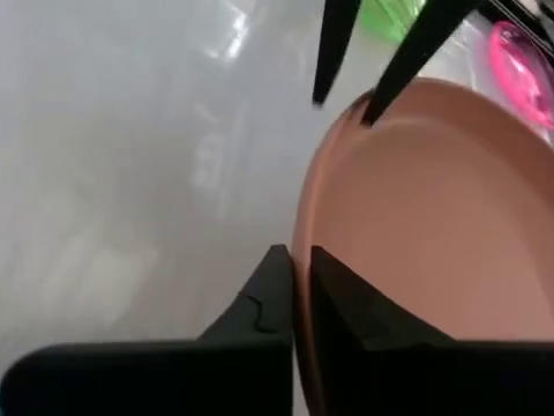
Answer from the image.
> Can you see whether the spot at pixel column 254, row 140 or the spot at pixel column 375, row 19 is farther from the camera?
In terms of distance to the camera, between the spot at pixel column 254, row 140 and the spot at pixel column 375, row 19 the larger belongs to the spot at pixel column 375, row 19.
> Find the depth of the spot at pixel column 140, row 281.
In camera coordinates, the spot at pixel column 140, row 281 has a depth of 17.7 cm.
> How much more distant than the spot at pixel column 83, row 341 is the spot at pixel column 312, row 136?
The additional distance from the camera to the spot at pixel column 312, row 136, beyond the spot at pixel column 83, row 341, is 11.6 cm.
> Between the spot at pixel column 156, row 91 and the spot at pixel column 21, row 266, which is nearer the lens?
When the spot at pixel column 21, row 266 and the spot at pixel column 156, row 91 are compared by distance to the camera, the closer is the spot at pixel column 21, row 266.
> how far away is the spot at pixel column 375, row 19 from the spot at pixel column 21, row 266
Between the spot at pixel column 21, row 266 and the spot at pixel column 375, row 19, the distance is 35.7 cm.
> Let me check the distance from the spot at pixel column 156, row 91 to the spot at pixel column 254, row 140.
Between the spot at pixel column 156, row 91 and the spot at pixel column 254, row 140, the distance is 6.7 cm.
